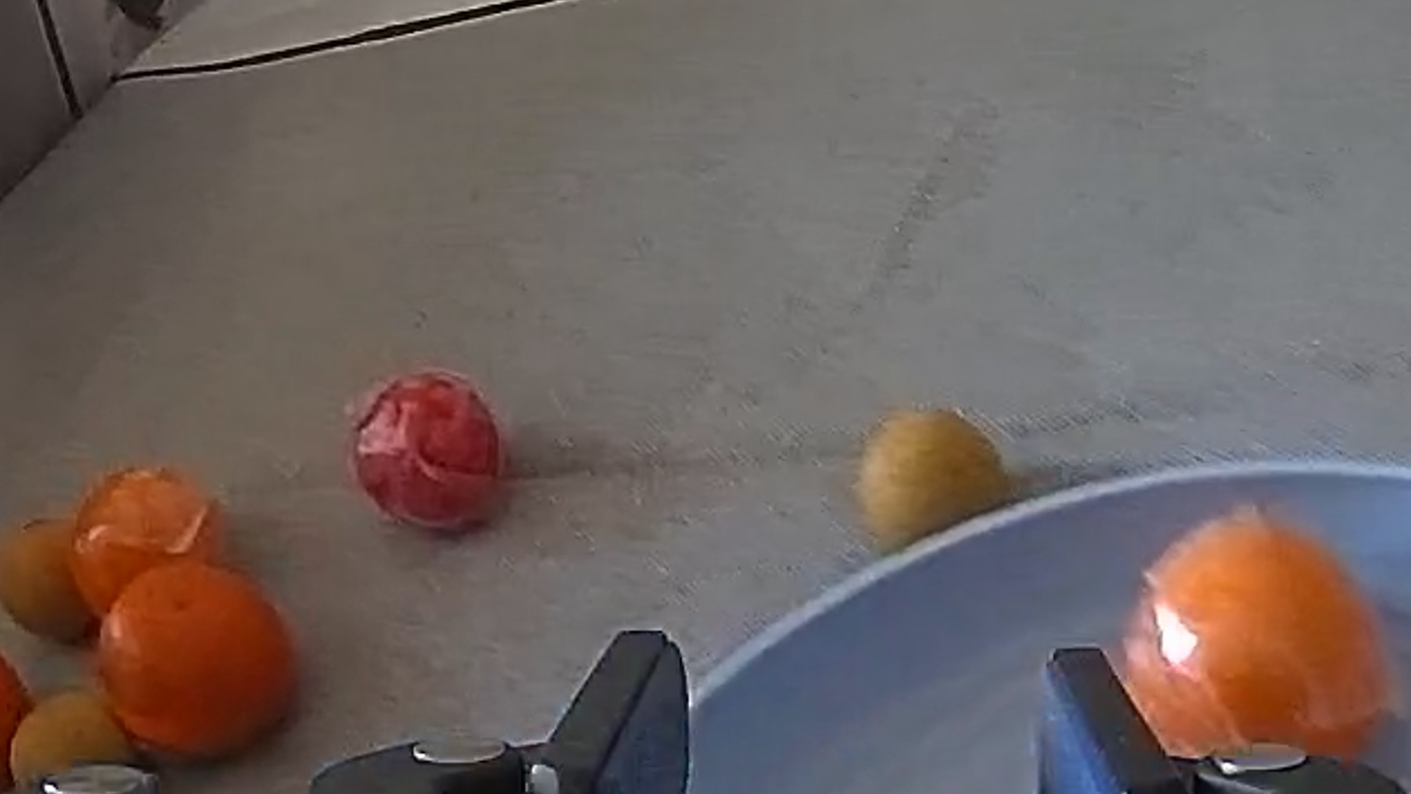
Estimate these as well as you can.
object width the red fruit located at [423, 439] (centimetres):
3
the red fruit located at [423, 439] depth value (centimetres):
33
